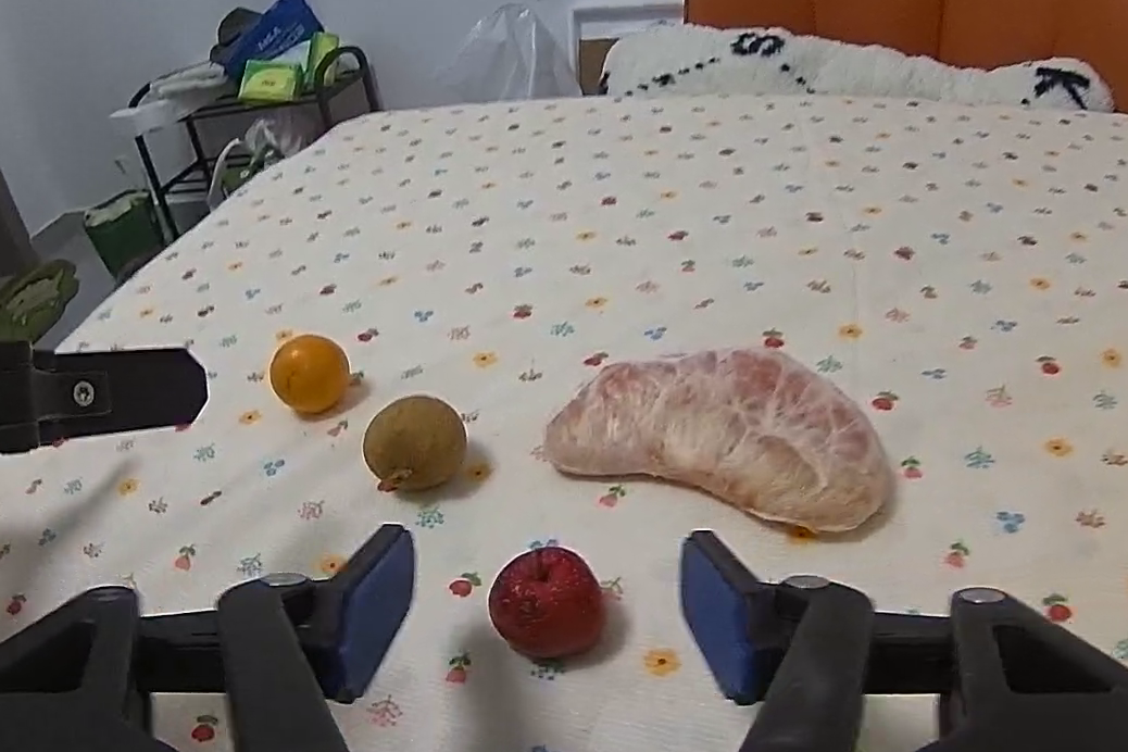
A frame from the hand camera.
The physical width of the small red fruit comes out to 2.4 cm.
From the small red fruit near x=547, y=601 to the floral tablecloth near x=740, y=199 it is 22.5 cm.
